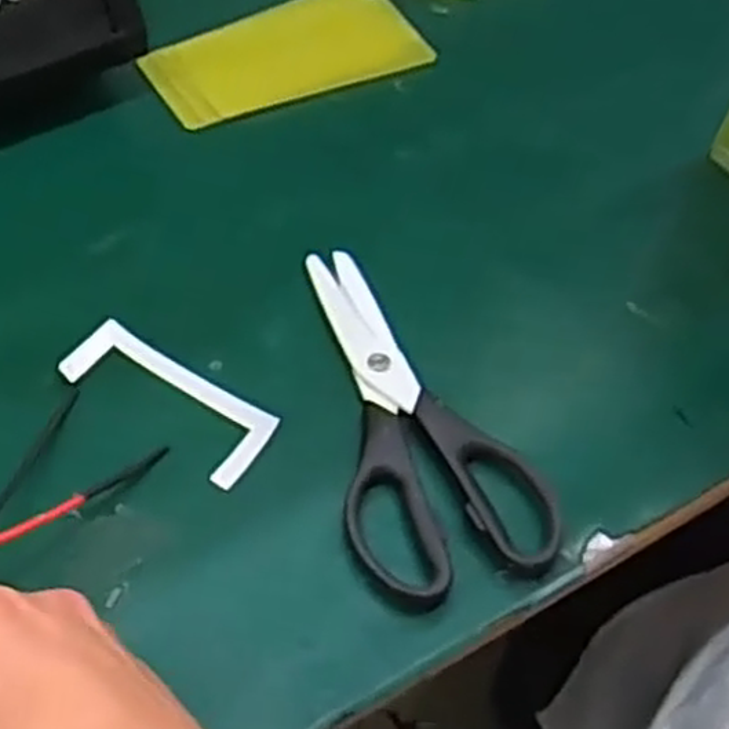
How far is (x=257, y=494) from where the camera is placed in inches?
16.56

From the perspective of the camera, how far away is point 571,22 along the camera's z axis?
0.649 m

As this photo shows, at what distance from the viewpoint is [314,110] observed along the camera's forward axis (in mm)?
580

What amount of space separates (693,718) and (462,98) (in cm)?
38.0

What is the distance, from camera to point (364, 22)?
62.1cm

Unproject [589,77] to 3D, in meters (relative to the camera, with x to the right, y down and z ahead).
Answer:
(0.122, -0.157, 0.611)

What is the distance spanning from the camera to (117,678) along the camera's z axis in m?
0.287

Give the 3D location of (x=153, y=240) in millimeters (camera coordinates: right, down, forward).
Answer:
(-106, -60, 500)

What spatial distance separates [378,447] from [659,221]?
0.211 m

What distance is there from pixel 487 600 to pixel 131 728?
174 millimetres

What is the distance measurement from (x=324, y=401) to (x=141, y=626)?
0.419 ft

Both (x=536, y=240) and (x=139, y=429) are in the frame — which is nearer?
(x=139, y=429)

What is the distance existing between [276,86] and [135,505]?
0.280m

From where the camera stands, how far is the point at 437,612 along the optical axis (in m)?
0.400

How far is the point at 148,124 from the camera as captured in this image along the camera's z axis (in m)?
0.557

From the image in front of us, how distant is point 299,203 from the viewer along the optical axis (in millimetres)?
530

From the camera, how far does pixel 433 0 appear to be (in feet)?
2.135

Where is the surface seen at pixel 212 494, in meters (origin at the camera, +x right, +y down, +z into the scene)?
(-0.066, 0.056, 0.419)

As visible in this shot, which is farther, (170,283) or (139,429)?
(170,283)
